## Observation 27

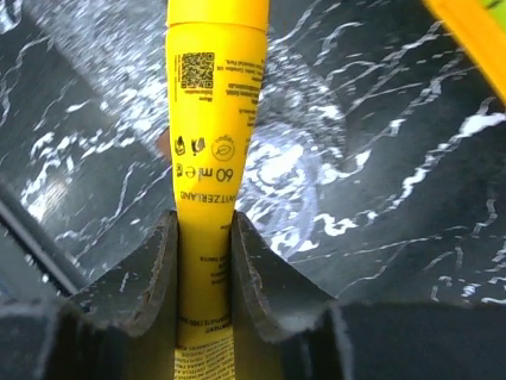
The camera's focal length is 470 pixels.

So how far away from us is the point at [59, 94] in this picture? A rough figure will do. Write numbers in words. Forty-one centimetres.
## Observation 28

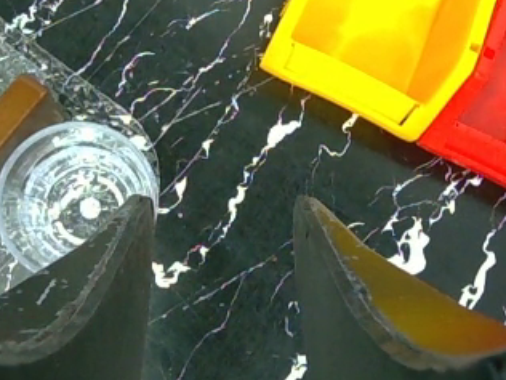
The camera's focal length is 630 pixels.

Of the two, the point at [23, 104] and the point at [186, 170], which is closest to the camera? The point at [23, 104].
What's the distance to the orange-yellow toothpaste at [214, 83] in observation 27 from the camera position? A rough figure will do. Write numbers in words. Twelve centimetres.
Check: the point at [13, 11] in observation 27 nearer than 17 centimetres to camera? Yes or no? No.
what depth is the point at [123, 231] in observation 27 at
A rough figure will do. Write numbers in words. Forty-three centimetres.
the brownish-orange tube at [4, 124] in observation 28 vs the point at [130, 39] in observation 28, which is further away The point at [130, 39] in observation 28.
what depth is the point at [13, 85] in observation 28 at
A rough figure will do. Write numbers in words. Thirty-three centimetres.
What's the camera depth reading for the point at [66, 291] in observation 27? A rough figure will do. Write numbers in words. Forty-eight centimetres.
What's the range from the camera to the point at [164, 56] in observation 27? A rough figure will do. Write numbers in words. Thirty centimetres.
